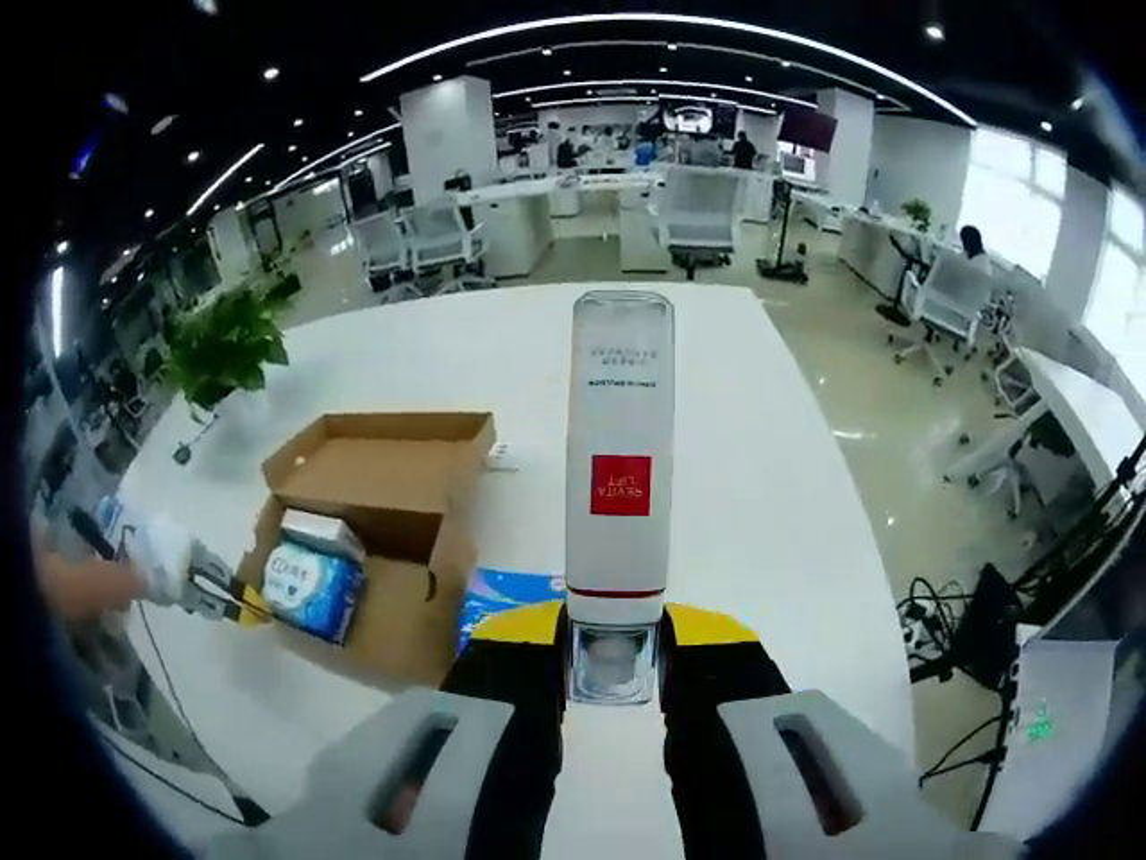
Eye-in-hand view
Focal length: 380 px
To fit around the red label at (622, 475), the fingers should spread 1.4 centimeters.
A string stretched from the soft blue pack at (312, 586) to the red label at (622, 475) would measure 41.1 centimeters.
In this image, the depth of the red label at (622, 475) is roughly 9.5 centimeters.
